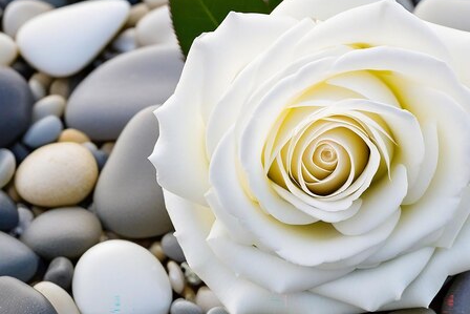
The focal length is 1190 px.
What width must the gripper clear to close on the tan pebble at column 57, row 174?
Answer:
Probably around 2.6 centimetres.
